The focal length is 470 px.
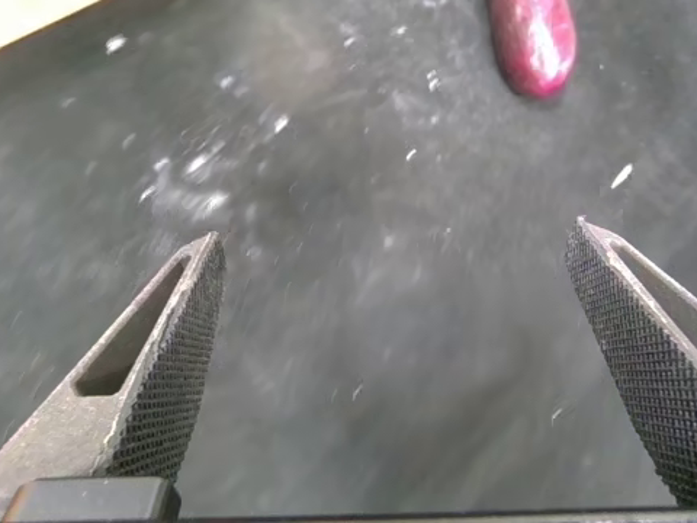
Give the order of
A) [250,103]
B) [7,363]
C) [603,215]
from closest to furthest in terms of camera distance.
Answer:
[7,363] → [250,103] → [603,215]

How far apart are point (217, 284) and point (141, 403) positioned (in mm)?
46

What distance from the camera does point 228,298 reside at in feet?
0.751

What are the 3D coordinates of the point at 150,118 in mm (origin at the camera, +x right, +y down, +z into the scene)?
(-99, -71, 235)

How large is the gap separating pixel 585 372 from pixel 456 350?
8.8 centimetres

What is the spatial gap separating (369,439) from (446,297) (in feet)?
0.282

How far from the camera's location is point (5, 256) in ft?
0.680

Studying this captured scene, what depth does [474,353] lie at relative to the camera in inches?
10.18

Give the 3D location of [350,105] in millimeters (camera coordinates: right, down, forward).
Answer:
(1, -89, 266)

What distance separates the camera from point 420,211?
0.873 feet

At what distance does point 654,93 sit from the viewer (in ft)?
1.109

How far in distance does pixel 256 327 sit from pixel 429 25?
0.213m

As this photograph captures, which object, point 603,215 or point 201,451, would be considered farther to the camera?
point 603,215

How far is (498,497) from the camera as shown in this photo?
0.247m

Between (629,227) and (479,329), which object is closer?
(479,329)

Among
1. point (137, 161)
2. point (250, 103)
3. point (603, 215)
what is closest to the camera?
point (137, 161)

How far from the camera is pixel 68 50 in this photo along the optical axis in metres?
0.230

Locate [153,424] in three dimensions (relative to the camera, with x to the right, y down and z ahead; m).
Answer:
(-0.034, 0.029, 0.083)

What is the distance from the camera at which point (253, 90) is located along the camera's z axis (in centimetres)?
25.2

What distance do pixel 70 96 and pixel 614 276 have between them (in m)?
0.244

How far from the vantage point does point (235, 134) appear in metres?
0.245

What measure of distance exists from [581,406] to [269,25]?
0.283 m
